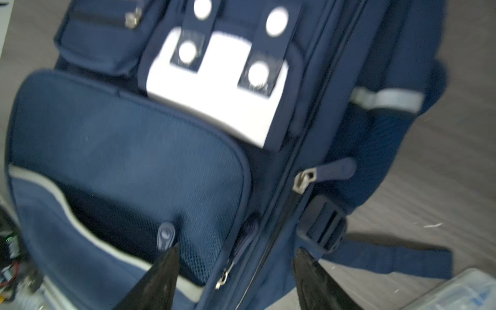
the move, not forward, that aims the claw at the blue strap at pixel (x=378, y=258)? Use cm. A rough figure will do. Answer: 14 right / 7 down
Project the fingertip-to-blue strap at pixel (x=378, y=258) vector onto the approach axis: how long is it? Use cm. A rough figure will do. Number only. Answer: 5
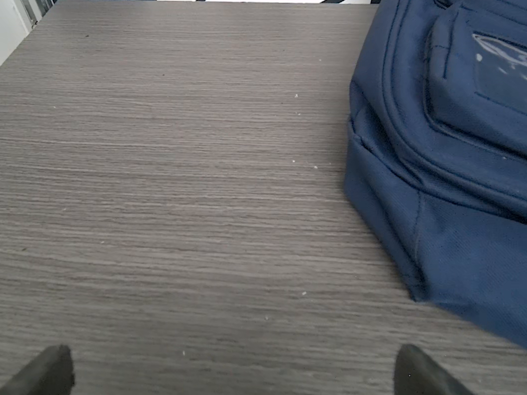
the move, not forward, that aims the claw at the bag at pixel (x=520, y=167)? Use cm. A rough figure will do. Answer: 13 right / 2 up
Project the fingertip-to-bag vector onto the approach axis: how long is it? Use cm. A rough figure will do. Number only. Answer: 7
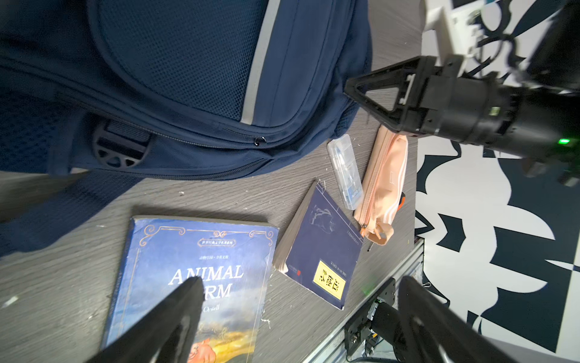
the move, not forward, that aims the claw at the dark strap buckle? Use cm. A rough figure will do. Answer: 12 left / 4 up
Project the fingertip-to-navy booklet at pixel (x=176, y=248) vector onto the approach axis: how long is it? Use cm. A rough figure will do. Number only. Answer: 8
